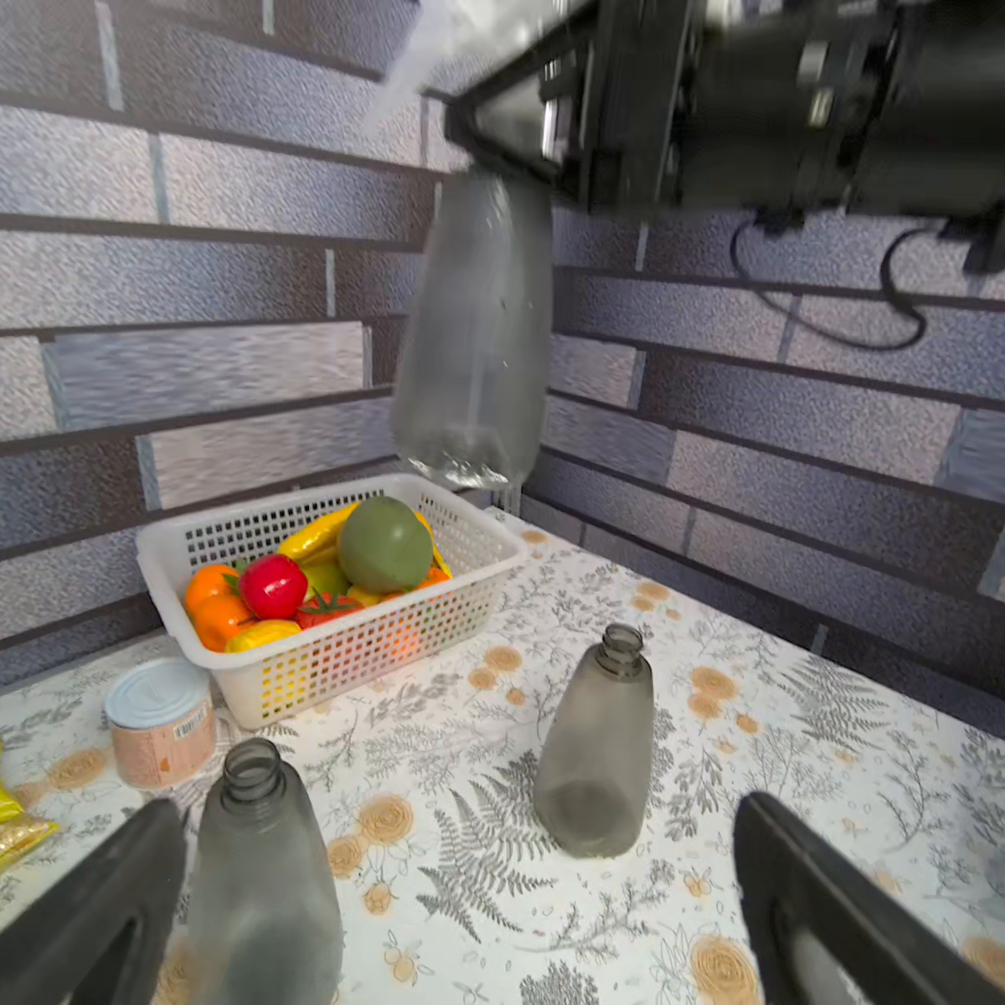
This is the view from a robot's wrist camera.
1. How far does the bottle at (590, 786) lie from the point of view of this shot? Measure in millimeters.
About 394 millimeters from the camera.
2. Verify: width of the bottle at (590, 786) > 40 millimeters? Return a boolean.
True
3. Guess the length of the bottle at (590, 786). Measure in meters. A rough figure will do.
Maybe 0.16 meters.
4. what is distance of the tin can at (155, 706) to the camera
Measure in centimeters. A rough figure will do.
43 centimeters, roughly.
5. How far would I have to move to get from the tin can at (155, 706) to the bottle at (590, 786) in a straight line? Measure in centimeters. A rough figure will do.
They're about 33 centimeters apart.
